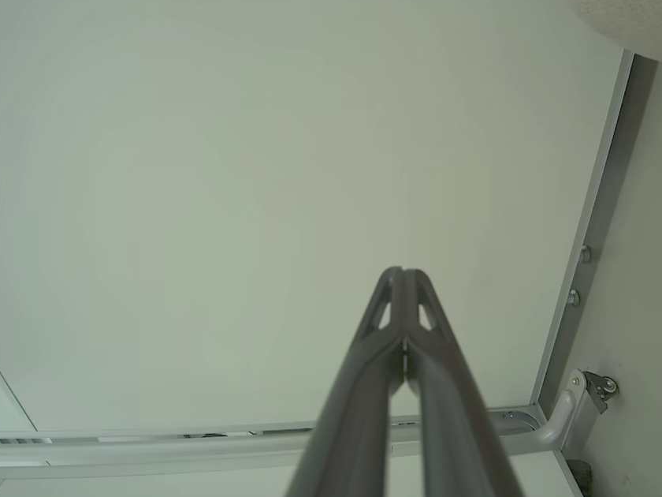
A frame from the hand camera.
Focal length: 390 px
<question>Which one is farther, camera-wise: pixel [546, 108] or pixel [268, 395]?</question>
<answer>pixel [268, 395]</answer>
<question>what depth is pixel [426, 103] at</question>
<answer>0.592 m</answer>
<question>Could you estimate how much farther pixel [90, 304] is from the camera than pixel [603, 402]?</question>
<answer>0.149 m</answer>
<question>In three-dimensional space, how far apart are pixel [426, 103] and pixel [268, 395]?</question>
<answer>0.697 m</answer>
<question>camera to pixel [389, 158] distance pls</question>
<answer>0.637 m</answer>
<question>From where this photo was taken, how far away is pixel [70, 96]?</question>
<answer>0.627 m</answer>
